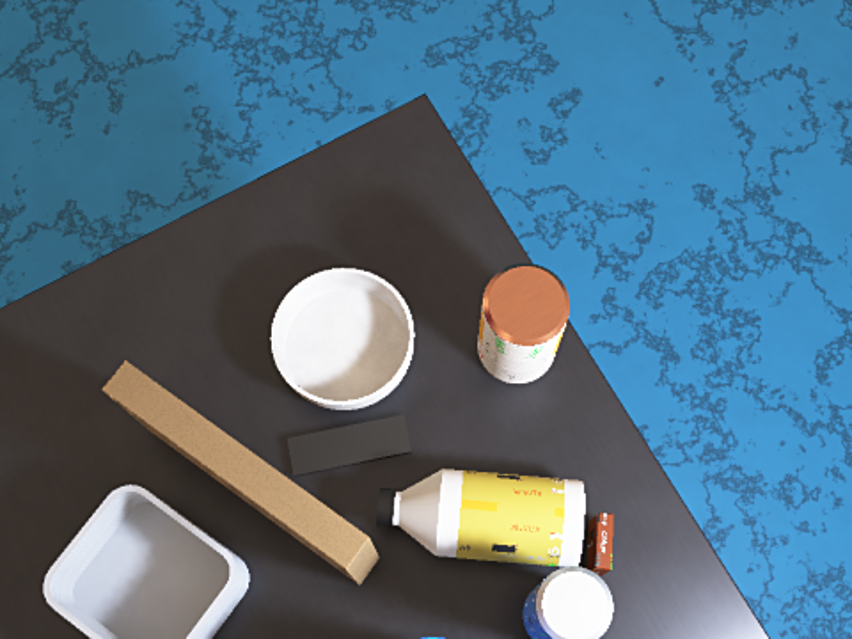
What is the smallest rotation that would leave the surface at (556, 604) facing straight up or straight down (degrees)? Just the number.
0

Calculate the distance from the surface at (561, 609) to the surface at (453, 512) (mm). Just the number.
124

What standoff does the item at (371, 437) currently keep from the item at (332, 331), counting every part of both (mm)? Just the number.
12

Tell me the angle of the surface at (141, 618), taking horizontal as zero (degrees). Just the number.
0

